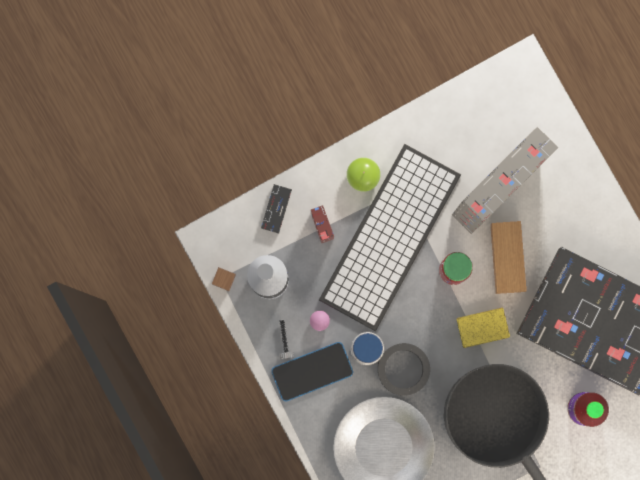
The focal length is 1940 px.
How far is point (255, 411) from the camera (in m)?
4.55
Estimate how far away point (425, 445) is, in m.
3.83
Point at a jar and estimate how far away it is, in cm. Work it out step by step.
Location: (367, 348)
Edges: (351, 348), (383, 348)
Apparent size = 383 - 351 = 32 px
Real size ≈ 6.1 cm
Distance from the camera = focal length · real size / apparent size = 1940 · 6.1 / 32 = 369.8 cm
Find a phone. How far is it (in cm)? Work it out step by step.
Location: (312, 371)
Edges: (276, 385), (347, 358)
Apparent size = √((347 - 276)² + (385 - 358)²) = 76 px
Real size ≈ 15.1 cm
Distance from the camera = focal length · real size / apparent size = 1940 · 15.1 / 76 = 385.4 cm
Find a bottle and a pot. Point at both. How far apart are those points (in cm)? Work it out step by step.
Bottle: at (588, 409), depth ≈ 368.5 cm
Pot: at (497, 417), depth ≈ 384.1 cm
Gap across the image ≈ 16.2 cm
Depth gap = 384.1 - 368.5 = 15.6 cm
Straight-line distance = √(gap across the image² + depth gap²) = √(16.2² + 15.6²) = 22.5 cm
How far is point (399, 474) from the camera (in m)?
3.83
